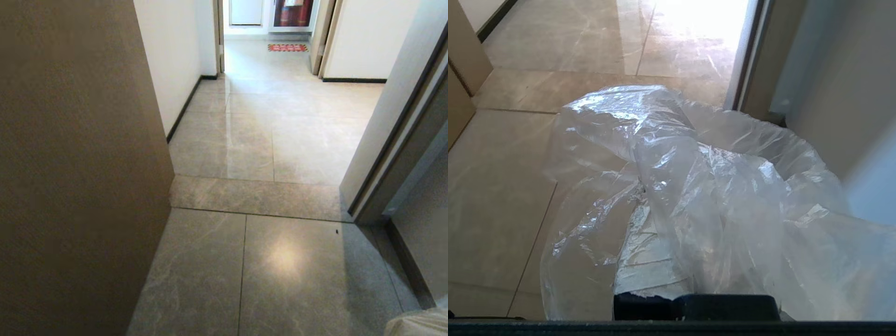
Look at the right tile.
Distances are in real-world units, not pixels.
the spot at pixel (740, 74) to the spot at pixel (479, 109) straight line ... 938 mm
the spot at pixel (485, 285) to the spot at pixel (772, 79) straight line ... 938 mm
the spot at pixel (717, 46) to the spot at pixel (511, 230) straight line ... 1104 mm
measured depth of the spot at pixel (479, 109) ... 1081 mm
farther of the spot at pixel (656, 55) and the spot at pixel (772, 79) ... the spot at pixel (656, 55)
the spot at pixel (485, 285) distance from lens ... 710 mm
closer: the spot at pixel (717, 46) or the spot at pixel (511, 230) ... the spot at pixel (511, 230)
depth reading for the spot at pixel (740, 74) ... 966 mm
